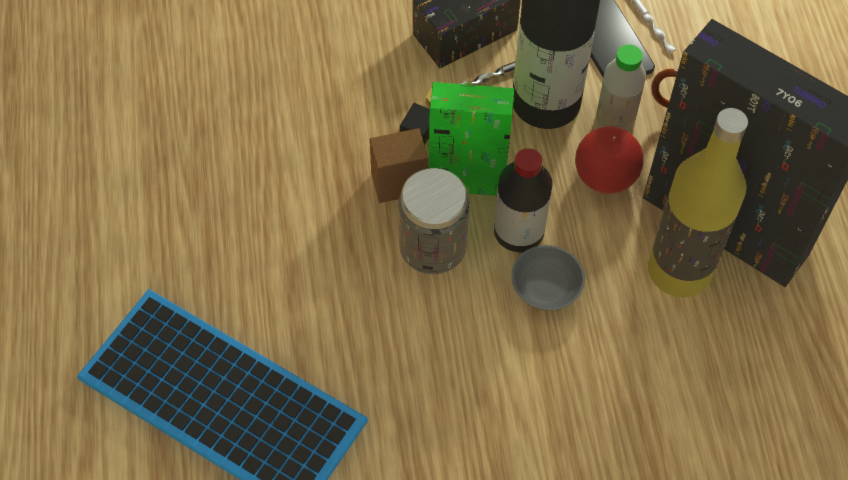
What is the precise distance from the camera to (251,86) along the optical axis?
5.659 feet

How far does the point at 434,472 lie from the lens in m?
1.468

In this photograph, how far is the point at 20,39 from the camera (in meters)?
1.760

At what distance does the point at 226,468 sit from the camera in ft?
4.774

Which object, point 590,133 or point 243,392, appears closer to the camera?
point 243,392

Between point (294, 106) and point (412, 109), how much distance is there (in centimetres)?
15.2

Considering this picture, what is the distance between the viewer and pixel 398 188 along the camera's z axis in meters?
1.620

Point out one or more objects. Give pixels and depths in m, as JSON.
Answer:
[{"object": "box", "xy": [773, 147], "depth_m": 1.414}, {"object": "bottle", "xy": [522, 202], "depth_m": 1.513}]

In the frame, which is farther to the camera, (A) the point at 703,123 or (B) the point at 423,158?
(B) the point at 423,158

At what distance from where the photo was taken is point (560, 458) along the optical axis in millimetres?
1477

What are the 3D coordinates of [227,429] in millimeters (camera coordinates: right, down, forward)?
(-213, 205, 1473)

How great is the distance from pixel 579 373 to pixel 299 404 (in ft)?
1.034

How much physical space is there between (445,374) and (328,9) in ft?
1.791

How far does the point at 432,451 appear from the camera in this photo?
148.0 centimetres

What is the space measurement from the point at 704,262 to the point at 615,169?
0.161 meters

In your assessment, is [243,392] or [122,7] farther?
[122,7]

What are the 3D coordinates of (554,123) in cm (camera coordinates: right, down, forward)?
(16.2, -14.5, 168.6)

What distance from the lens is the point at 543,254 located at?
158.9cm
